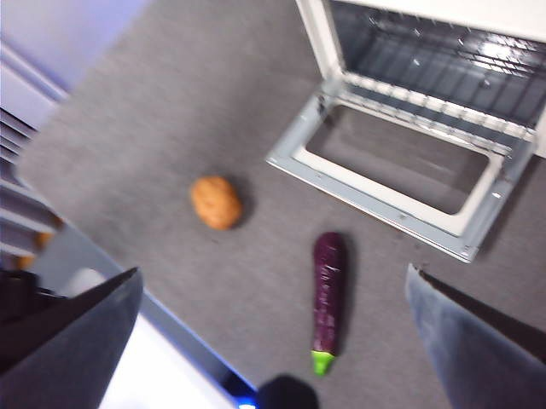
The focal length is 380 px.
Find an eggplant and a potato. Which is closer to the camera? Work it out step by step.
Eggplant: at (330, 250), depth ≈ 47.5 cm
Potato: at (215, 199), depth ≈ 53.5 cm
Compare the depths: 47.5 < 53.5
Closer to the camera: eggplant
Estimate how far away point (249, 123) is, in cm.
63.2
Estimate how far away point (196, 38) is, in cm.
75.1
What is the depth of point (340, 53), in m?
0.516
